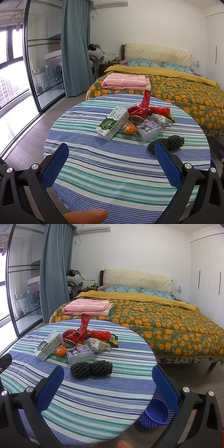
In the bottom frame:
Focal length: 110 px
> I need the width of the crinkled snack packet at column 98, row 344. (Unit: cm) Number only.
5.0
> I'm trying to tell which is farther from the camera, the crinkled snack packet at column 98, row 344 or the bed at column 168, row 320.
bed
> I'm curious how long the crinkled snack packet at column 98, row 344 is. (Unit: cm) Number only.
9.1
> What's the depth to the round striped table at column 80, row 396 in cm? Number only.
23.5
